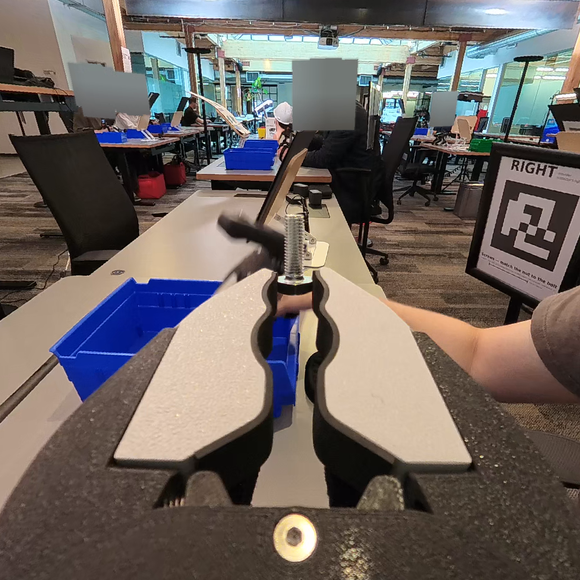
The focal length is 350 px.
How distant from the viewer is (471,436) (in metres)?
0.067

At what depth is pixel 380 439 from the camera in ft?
0.217

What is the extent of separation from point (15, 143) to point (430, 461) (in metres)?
1.520

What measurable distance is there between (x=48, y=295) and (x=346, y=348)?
0.852 meters

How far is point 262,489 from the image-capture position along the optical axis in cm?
37.2

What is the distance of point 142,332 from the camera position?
2.069ft

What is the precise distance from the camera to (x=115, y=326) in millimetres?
551

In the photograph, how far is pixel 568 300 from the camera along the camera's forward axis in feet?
1.156

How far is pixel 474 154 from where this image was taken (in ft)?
12.779

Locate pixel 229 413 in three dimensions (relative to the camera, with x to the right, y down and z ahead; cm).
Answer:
(-1.2, 2.6, 7.2)

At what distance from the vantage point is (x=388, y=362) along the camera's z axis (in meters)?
0.085

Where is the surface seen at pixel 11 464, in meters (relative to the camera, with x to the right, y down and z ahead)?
(-0.310, 0.197, 0.394)

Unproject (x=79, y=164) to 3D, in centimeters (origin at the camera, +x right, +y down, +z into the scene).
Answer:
(-82.7, -49.1, 140.5)

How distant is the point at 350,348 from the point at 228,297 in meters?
0.042

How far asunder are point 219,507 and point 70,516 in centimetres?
2.3

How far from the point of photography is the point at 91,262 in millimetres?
1191
